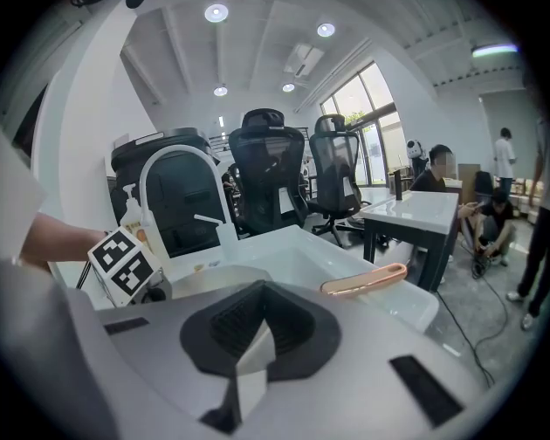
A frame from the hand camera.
distance from camera to the pan handle near <366, 279>? In centimeters, please. Just the number. -> 16.5
distance from camera to point <251, 147>? In centimeters, please. Just the number. -> 66.5
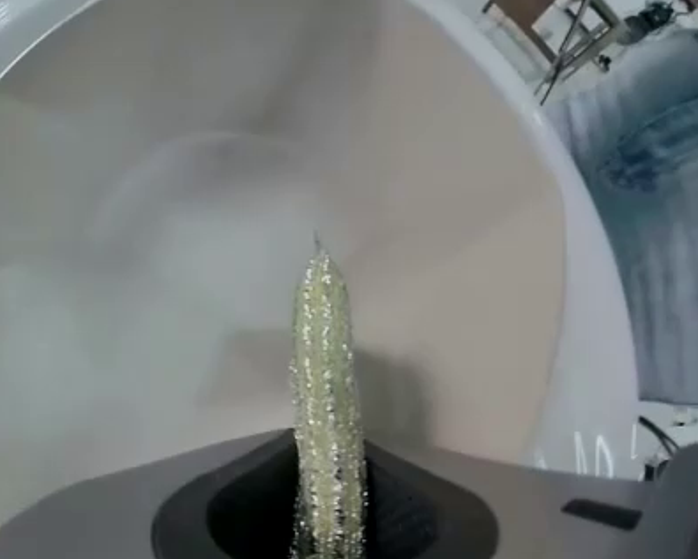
distance from camera to point <108, 126>? In centimeters, please. Just the number. -> 12.1
distance from camera to the glittery yellow-green scrubber near <320, 374>? In centimeters, please. Just the number. -> 7.8
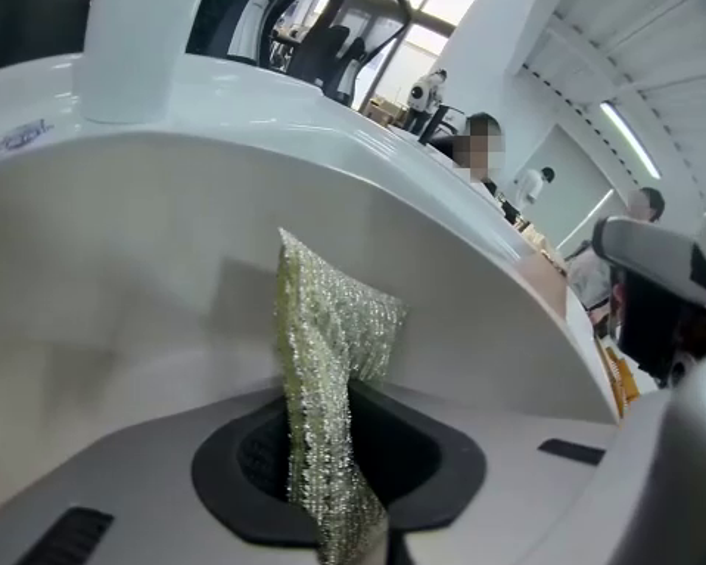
distance from camera to point <478, 286>? In centimeters, please. Just the number. -> 11.8
distance from camera to point <174, 154>? In centimeters, please. Just the number. -> 7.4
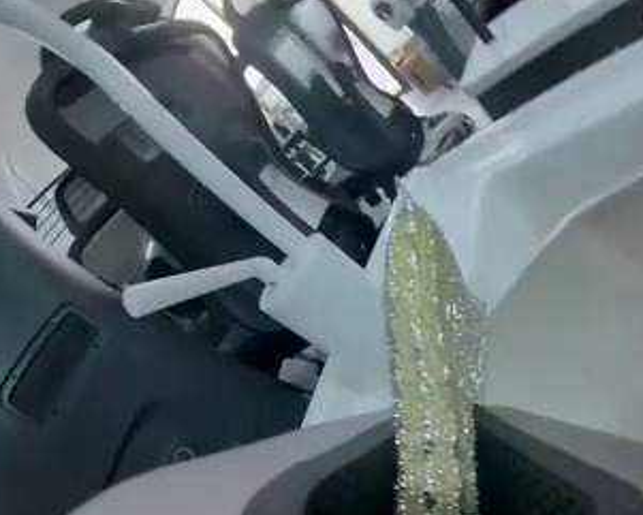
distance from camera to point <263, 139>? In centimeters, please. Just the number. -> 72.1
distance from camera to point <616, 11>? In centimeters, please. Just the number. -> 32.7
